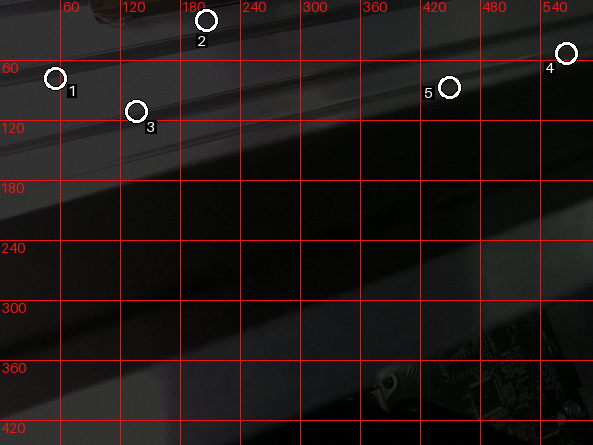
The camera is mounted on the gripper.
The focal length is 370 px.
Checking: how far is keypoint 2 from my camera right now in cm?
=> Approximately 20.9 cm.
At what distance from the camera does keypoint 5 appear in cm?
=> Approximately 22.3 cm.
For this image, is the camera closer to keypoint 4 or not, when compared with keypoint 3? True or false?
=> False.
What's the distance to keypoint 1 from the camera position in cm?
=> Approximately 18.9 cm.
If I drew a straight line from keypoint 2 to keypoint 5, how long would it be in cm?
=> Approximately 15.0 cm.
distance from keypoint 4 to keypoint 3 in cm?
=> Approximately 27.0 cm.
